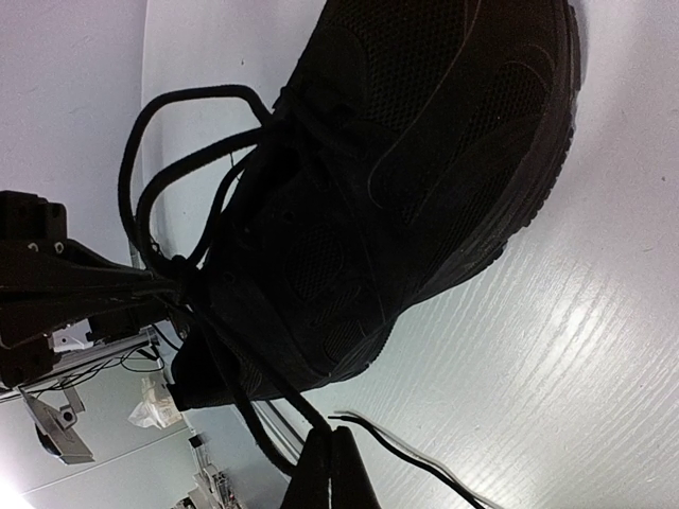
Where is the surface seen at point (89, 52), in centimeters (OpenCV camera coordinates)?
(-36.7, -30.8, 41.1)

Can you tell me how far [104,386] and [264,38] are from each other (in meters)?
1.550

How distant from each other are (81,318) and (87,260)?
41mm

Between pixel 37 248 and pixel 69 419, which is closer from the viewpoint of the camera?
pixel 37 248

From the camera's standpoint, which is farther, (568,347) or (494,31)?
(568,347)

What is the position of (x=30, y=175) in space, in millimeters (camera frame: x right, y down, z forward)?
(-489, -130, 443)

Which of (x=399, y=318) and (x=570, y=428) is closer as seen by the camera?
(x=570, y=428)

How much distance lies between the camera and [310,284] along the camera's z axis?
4.78 inches

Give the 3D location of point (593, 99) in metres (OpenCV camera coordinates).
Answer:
(0.094, -0.056, 0.100)

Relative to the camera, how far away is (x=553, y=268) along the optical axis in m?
0.130

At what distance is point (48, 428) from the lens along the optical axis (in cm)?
54.5

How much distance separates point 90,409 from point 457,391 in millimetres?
1650

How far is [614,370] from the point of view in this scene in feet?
0.377

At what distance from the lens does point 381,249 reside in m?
0.111

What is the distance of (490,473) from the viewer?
0.577 feet

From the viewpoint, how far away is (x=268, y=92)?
9.50 inches

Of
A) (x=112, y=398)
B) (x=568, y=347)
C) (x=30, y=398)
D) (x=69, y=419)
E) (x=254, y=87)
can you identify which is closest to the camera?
(x=568, y=347)

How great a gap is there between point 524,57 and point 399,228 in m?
0.063

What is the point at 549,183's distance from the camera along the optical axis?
118 millimetres

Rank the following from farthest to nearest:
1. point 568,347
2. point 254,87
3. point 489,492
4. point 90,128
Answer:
point 90,128
point 254,87
point 489,492
point 568,347

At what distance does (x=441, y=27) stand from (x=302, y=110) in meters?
0.048

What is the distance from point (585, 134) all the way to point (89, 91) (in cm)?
61.8

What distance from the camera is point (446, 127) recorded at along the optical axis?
91 millimetres
